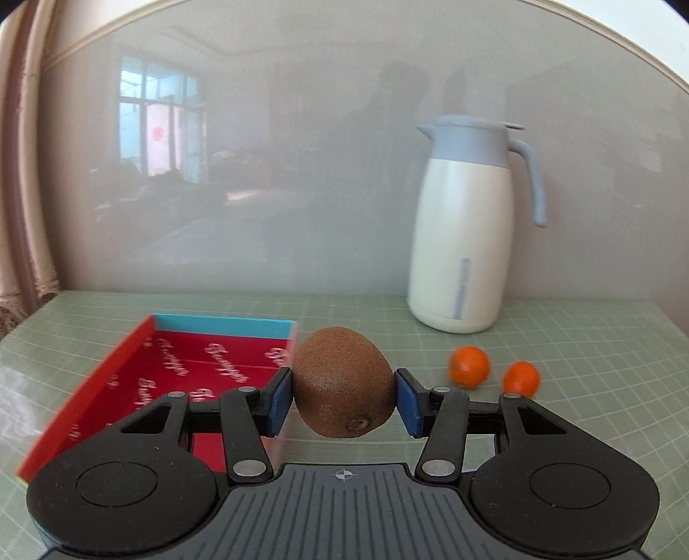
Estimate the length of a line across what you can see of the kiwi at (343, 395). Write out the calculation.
Real size ~ 4.9 cm
Endpoints: (342, 326), (345, 438)
Apparent size = sqrt((345 - 342)**2 + (438 - 326)**2) = 112 px
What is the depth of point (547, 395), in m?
0.28
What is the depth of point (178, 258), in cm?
50.0
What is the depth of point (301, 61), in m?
0.37
